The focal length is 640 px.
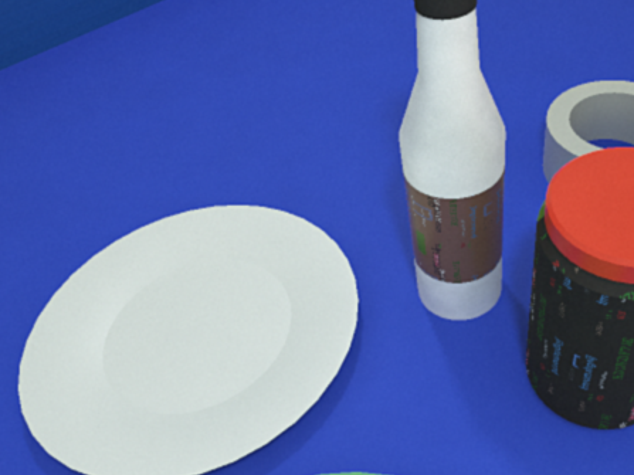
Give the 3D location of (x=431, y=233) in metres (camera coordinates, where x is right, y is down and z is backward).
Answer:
(0.069, -0.003, -0.381)

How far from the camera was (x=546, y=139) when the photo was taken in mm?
492

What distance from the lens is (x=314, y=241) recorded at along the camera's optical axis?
49.4 cm

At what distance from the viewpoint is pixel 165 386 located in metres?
0.442

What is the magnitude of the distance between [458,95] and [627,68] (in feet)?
1.225

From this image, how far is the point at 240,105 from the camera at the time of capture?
0.663 m

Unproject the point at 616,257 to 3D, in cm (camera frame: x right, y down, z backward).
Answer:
(12.8, 0.8, -26.0)

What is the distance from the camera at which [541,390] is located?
0.367 metres

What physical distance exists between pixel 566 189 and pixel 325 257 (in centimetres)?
22.2

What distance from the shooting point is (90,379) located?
0.455 m

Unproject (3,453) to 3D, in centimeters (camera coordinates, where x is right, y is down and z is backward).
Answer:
(-19.0, 13.4, -43.8)

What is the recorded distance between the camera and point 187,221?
53.6 cm

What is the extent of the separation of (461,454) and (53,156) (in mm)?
478

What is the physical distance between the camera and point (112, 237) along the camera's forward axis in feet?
1.837

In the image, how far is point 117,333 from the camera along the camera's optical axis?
48.2 centimetres
